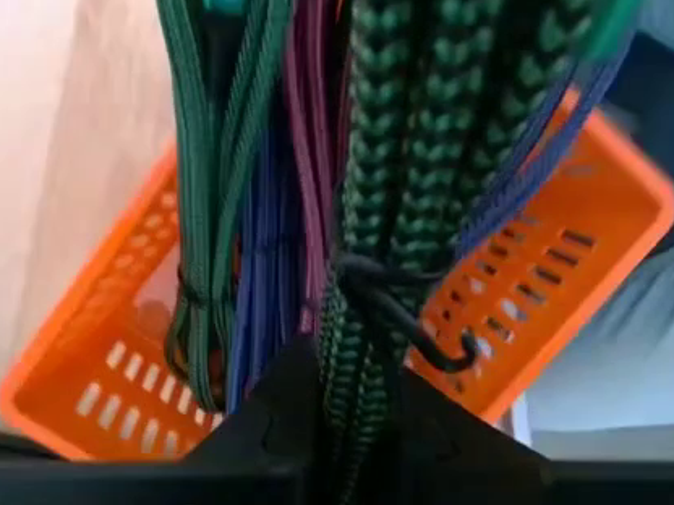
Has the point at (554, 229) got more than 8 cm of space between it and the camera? yes
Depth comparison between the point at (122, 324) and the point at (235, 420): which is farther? point at (122, 324)
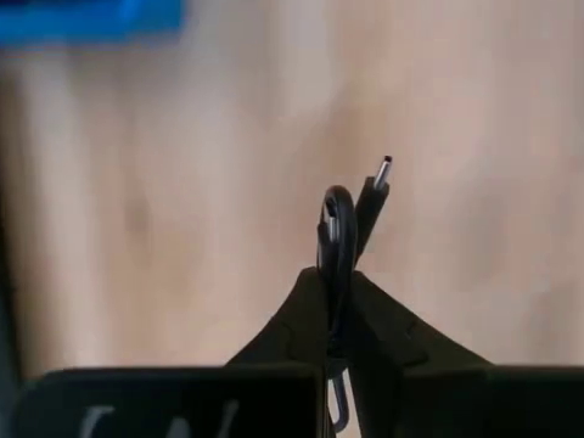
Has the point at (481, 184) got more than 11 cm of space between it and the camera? yes
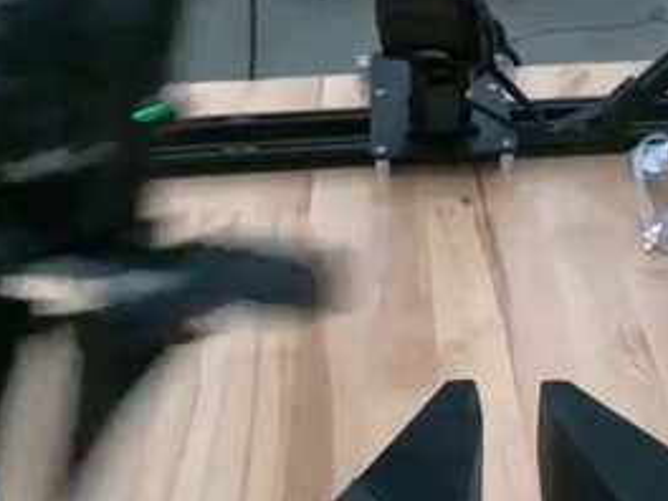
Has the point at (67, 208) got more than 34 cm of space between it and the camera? no
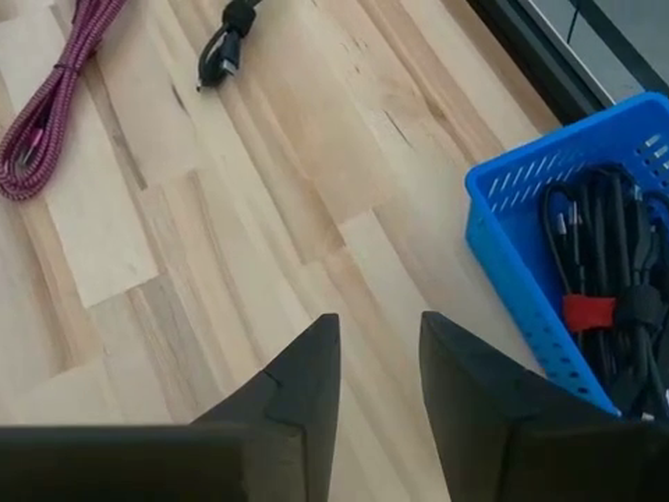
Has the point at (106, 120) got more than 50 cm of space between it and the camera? no
